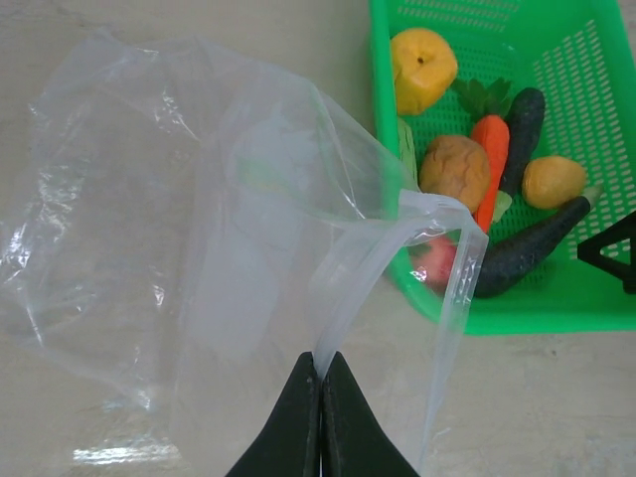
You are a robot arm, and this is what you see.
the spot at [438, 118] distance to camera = 0.42 metres
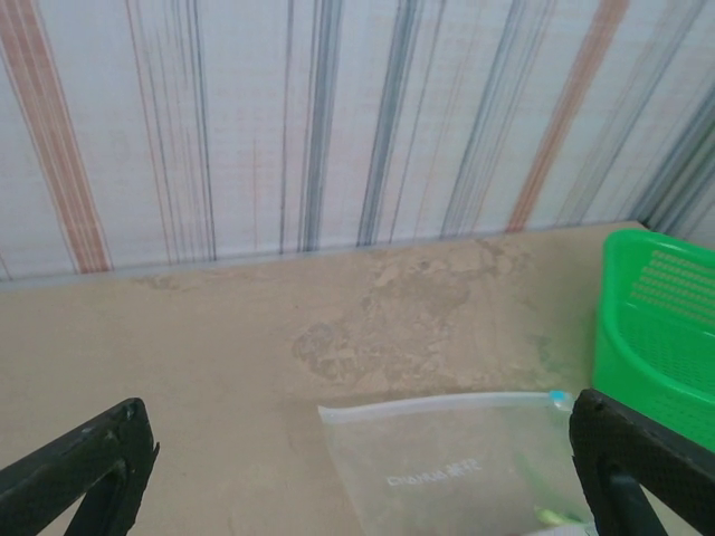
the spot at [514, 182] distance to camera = 0.65 metres
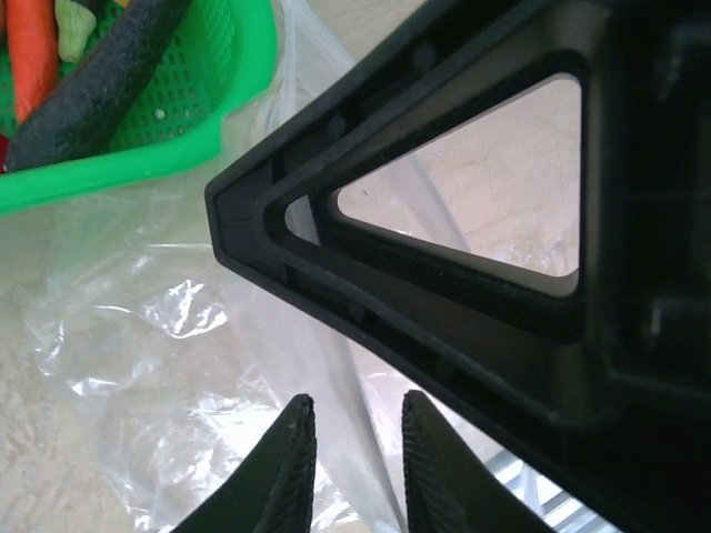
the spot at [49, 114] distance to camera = 0.23 metres
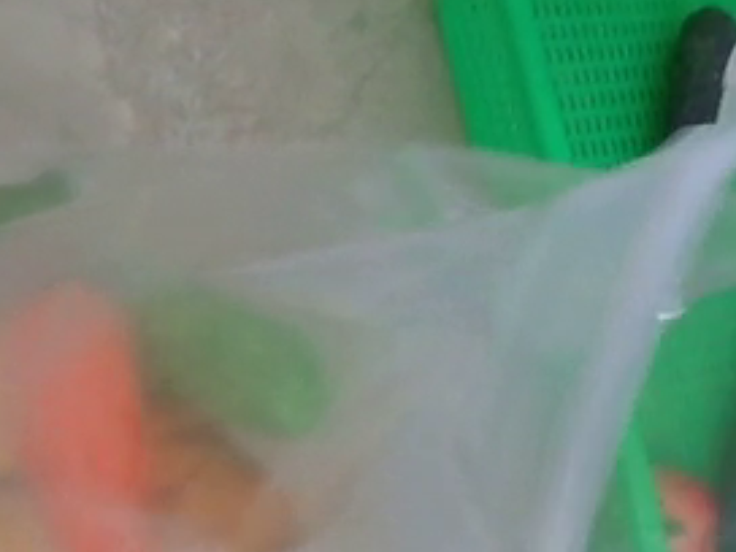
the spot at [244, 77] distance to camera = 0.43 metres
